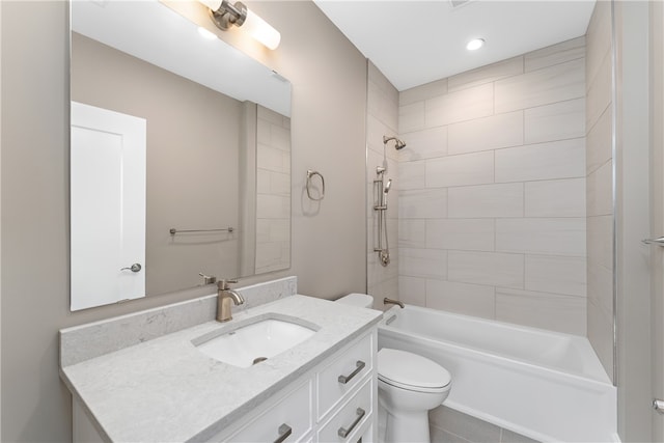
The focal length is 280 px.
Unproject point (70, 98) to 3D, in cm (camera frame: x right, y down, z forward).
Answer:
(-75, -35, 80)

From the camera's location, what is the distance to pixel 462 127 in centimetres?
246

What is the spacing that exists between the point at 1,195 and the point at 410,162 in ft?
8.61

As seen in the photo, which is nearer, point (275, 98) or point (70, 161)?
point (70, 161)

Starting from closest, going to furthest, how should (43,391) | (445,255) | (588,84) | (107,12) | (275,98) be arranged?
(43,391)
(107,12)
(275,98)
(588,84)
(445,255)

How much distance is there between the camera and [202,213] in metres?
1.14

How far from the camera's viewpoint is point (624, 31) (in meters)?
1.27

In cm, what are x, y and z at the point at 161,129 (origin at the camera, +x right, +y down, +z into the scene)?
(-62, -33, 102)

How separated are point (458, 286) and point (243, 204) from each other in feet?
6.63

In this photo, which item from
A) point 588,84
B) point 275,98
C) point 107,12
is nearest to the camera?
point 107,12

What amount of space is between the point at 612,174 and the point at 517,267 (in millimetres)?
993

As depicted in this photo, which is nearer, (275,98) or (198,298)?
(198,298)

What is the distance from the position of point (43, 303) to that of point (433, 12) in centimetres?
233

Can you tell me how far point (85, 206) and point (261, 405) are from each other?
75 centimetres

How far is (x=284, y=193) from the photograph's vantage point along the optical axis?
58.8 inches

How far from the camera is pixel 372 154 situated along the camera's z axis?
93.3 inches

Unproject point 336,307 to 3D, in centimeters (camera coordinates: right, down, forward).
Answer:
(2, 38, 125)

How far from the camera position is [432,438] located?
1.77m

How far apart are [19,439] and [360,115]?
2267 millimetres

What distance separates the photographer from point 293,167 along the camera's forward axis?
1.56m

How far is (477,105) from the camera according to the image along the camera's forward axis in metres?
2.39

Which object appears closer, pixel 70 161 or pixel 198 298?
pixel 70 161

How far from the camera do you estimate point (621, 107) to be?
1.31m
